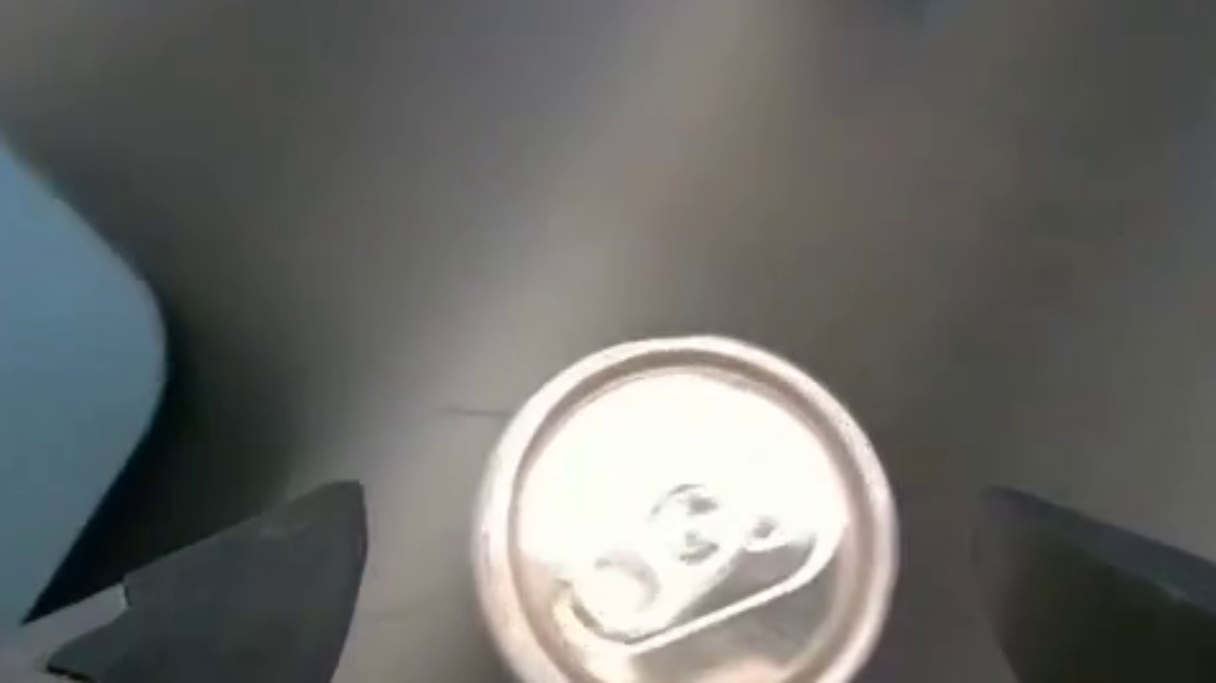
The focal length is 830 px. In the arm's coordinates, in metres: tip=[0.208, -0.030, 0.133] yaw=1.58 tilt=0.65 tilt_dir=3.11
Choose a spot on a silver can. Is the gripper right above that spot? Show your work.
Silver can: at (689, 554)
Spot straight below the gripper: (621, 582)
Error right in the picture ≈ 0.019 m
Error up in the picture ≈ 0.008 m
Picture right, in the arm's axes = (cos(yaw), sin(yaw)) = (cos(1.58), sin(1.58)) = (-0.009, 1.000)
Picture up, in the arm's axes = (-sin(yaw), cos(yaw)) = (-1.000, -0.009)
Move = error right × picture right + error up × picture up = 0.019 × (-0.009, 1.000) + 0.008 × (-1.000, -0.009) = (-0.008, 0.019) m
Target = tip + move = (0.208, -0.030) + (-0.008, 0.019) = (0.200, -0.011) m
Distance to move = √((-0.008)² + 0.019²) = 0.021 m
Lined up (within 0.02 m)? 0.021 ≥ 0.02, so no
